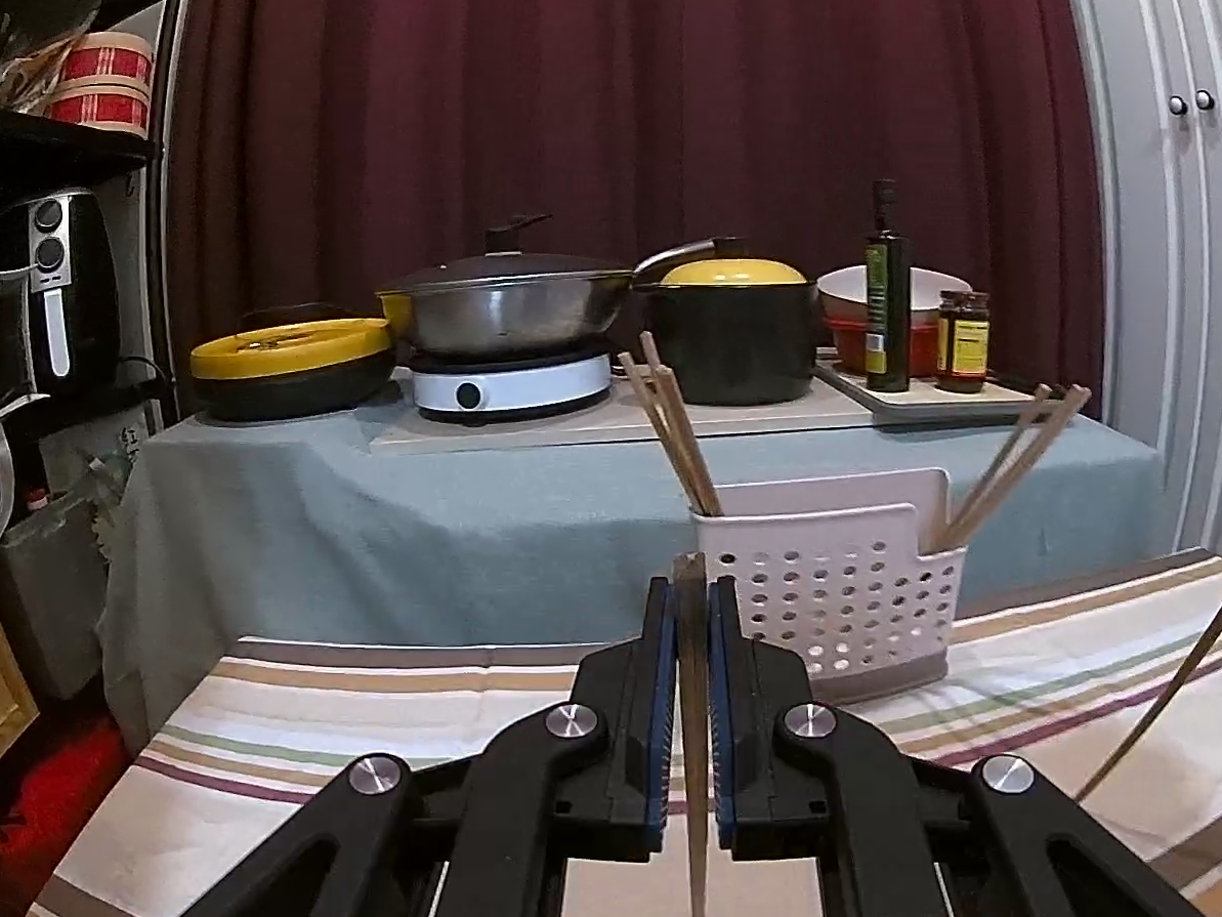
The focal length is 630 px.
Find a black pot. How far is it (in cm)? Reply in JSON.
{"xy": [734, 324], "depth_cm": 74.1}
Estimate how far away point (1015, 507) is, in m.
0.642
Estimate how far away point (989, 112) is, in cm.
100.4
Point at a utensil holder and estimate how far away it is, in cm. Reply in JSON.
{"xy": [837, 578], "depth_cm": 38.4}
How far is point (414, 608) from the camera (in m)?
0.597
